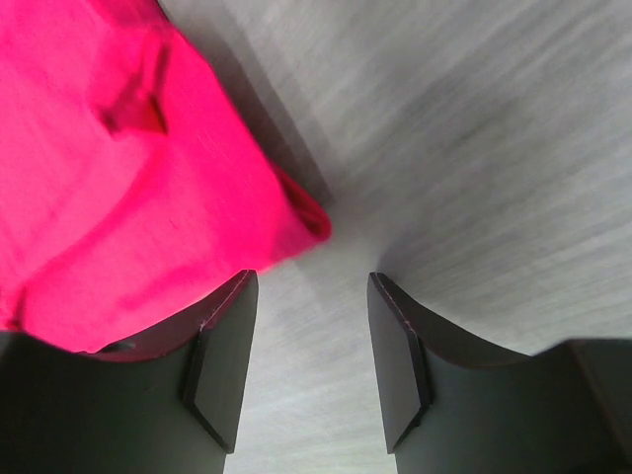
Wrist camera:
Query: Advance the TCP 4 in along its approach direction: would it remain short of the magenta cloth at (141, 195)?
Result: No
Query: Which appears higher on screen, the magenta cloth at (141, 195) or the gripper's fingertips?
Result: The magenta cloth at (141, 195)
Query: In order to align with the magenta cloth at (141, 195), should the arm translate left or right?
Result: left
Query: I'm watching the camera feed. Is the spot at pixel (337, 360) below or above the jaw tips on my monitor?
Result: Below
